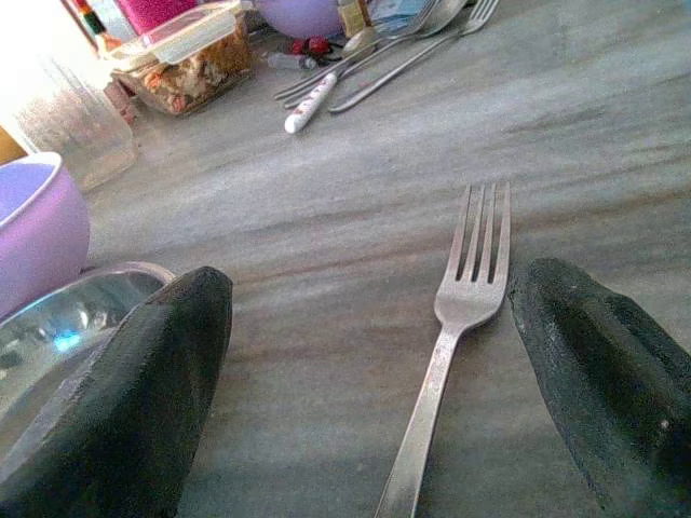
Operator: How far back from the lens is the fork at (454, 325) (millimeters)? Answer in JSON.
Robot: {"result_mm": 139}
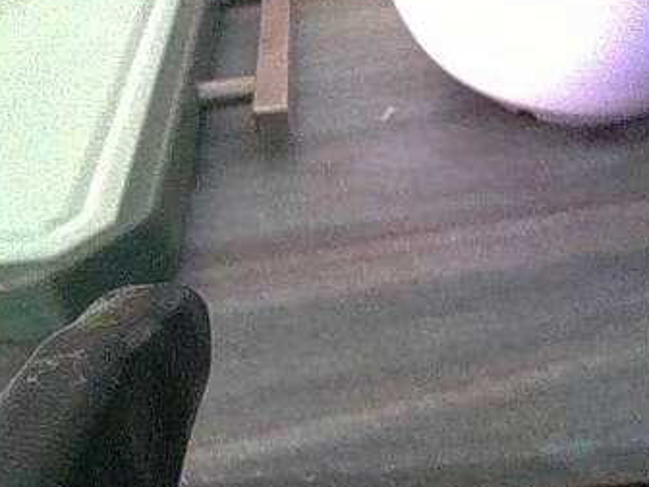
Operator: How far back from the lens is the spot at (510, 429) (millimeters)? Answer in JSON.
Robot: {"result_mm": 162}
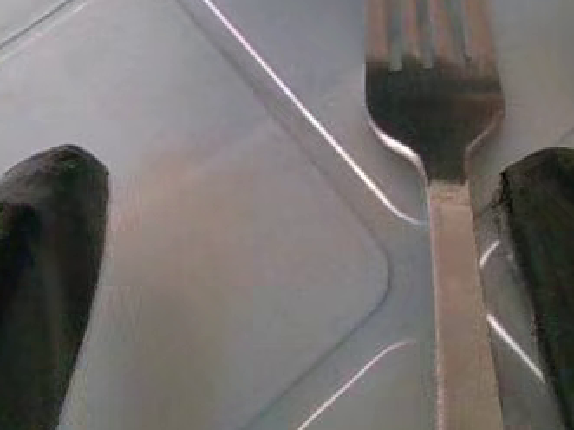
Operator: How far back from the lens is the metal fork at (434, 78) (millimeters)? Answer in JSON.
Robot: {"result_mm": 122}
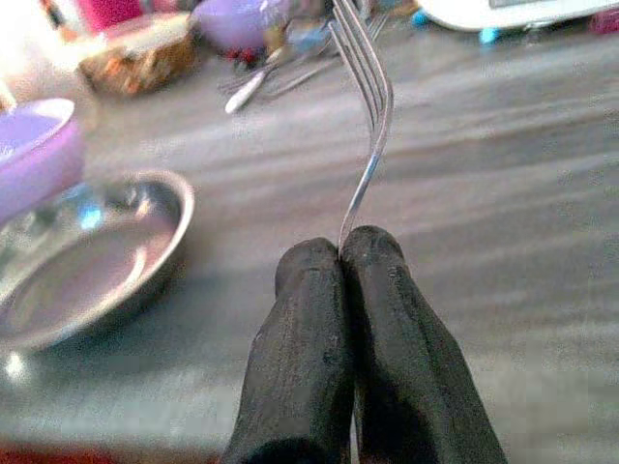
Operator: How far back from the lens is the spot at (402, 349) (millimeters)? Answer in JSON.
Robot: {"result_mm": 61}
